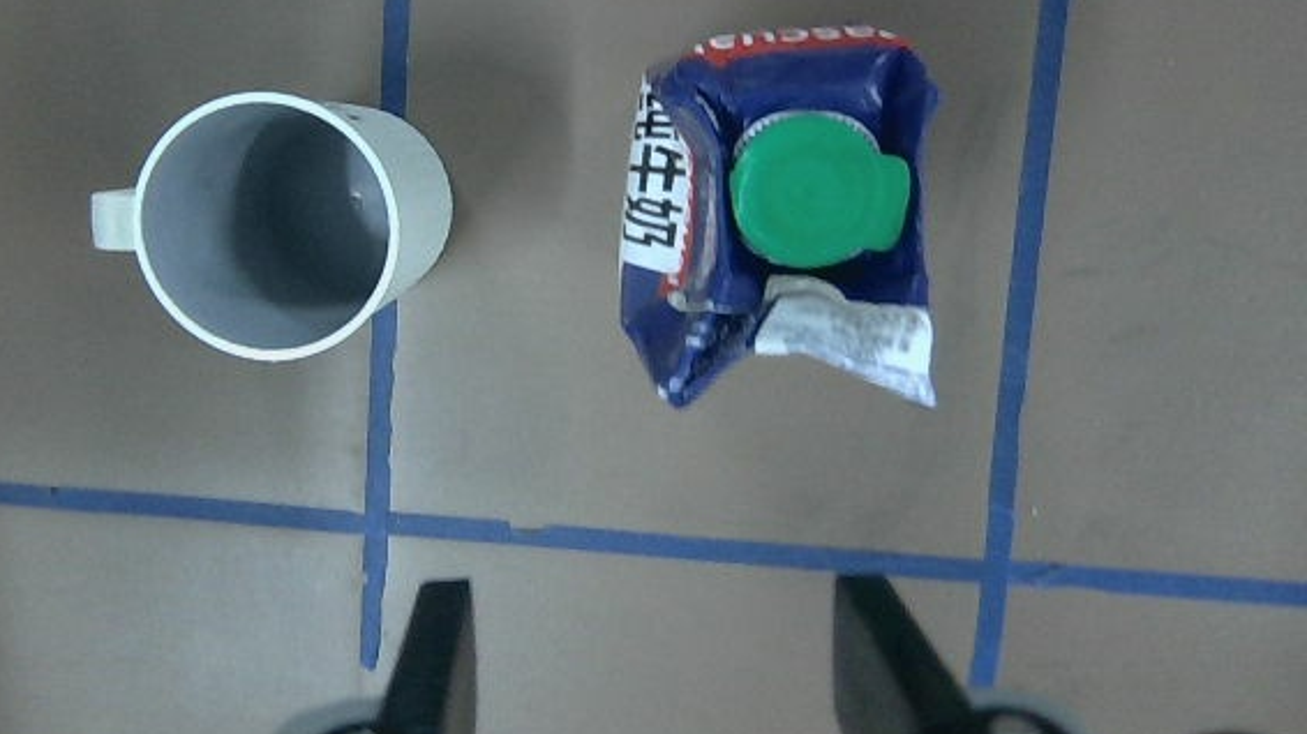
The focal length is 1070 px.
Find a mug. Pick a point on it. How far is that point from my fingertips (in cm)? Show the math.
Where the fingertips would meet: pixel (653, 641), depth ~ 16.0 cm
Mug: pixel (282, 213), depth ~ 42.0 cm
Forward = object depth - fingertip depth = 42.0 - 16.0 = 26.0 cm
Right of the fingertips ~ -12.8 cm
Down from the fingertips ~ -7.0 cm
Distance = sqrt(forward**2 + right**2 + down**2) = sqrt(26.0**2 + (-12.8)**2 + (-7.0)**2) = 29.8 cm
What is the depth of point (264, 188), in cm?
41.0
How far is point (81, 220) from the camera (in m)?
0.43
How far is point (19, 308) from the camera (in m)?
0.44
